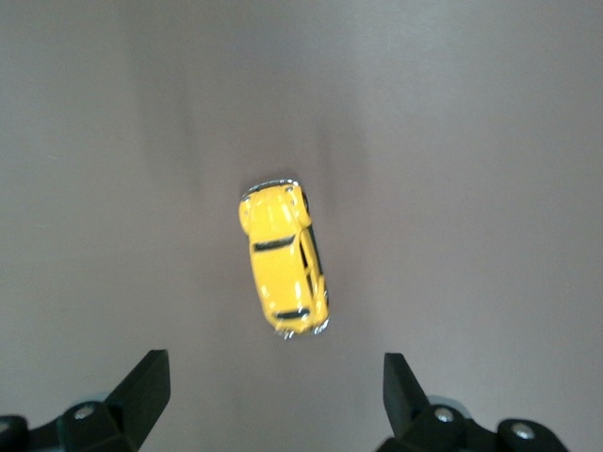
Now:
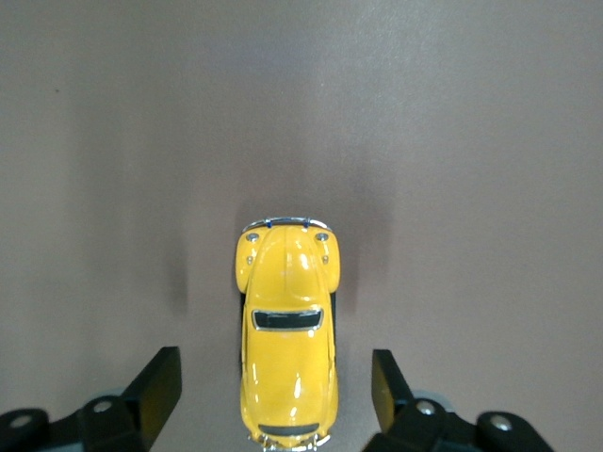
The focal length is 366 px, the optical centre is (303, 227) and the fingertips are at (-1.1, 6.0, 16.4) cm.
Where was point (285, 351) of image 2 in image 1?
[275, 263]
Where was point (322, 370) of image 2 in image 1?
[300, 271]
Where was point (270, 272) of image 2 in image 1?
[259, 218]
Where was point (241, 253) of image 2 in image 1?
[241, 210]
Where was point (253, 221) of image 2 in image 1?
[250, 190]
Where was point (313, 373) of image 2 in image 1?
[295, 274]
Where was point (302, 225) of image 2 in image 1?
[278, 185]
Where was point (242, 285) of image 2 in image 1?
[246, 231]
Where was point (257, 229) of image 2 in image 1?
[250, 193]
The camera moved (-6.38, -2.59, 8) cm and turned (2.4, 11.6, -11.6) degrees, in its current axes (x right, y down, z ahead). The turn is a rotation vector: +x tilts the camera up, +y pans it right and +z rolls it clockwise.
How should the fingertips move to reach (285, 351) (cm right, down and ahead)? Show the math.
Match in image 1: (275, 263)
Lens distortion: small
Without the rotation = (275, 263) rotated by (-2.4, -11.6, 11.6) degrees = (190, 266)
Disparity in x = 190 - 285 = -95 px
Pixels from centre = 190 - 303 = -113 px
Depth = (focal length * move right - pixels from centre * move ahead) / disparity = (366 * (-6.38) - (-113) * 8) / (-95) = (-2335.08 - (-904)) / (-95) = -1431.08 / (-95) = 15.1 cm
Right of the camera = (x - centre x) * depth / focal length = (285 - 303) * 15.1 / 366 = -0.7 cm
Down from the camera = (y - centre y) * depth / focal length = (351 - 227) * 15.1 / 366 = 5.1 cm
From the fingertips = (right, down, depth) - fingertips = (-0.7, 5.1, 15.1) - (-1.1, 6.0, 16.4) = (0.4, -0.9, -1.3) cm
Between the fingers? yes
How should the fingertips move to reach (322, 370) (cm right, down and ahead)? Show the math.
Match in image 1: (300, 271)
Lens distortion: small
Without the rotation = (300, 271) rotated by (-2.4, -11.6, 11.6) degrees = (214, 279)
Disparity in x = 214 - 322 = -108 px
Pixels from centre = 214 - 303 = -89 px
Depth = (focal length * move right - pixels from centre * move ahead) / disparity = (366 * (-6.38) - (-89) * 8) / (-108) = (-2335.08 - (-712)) / (-108) = -1623.08 / (-108) = 15.0 cm
Right of the camera = (x - centre x) * depth / focal length = (322 - 303) * 15.0 / 366 = 0.8 cm
Down from the camera = (y - centre y) * depth / focal length = (370 - 227) * 15.0 / 366 = 5.9 cm
From the fingertips = (right, down, depth) - fingertips = (0.8, 5.9, 15.0) - (-1.1, 6.0, 16.4) = (1.9, -0.1, -1.4) cm
Between the fingers? yes
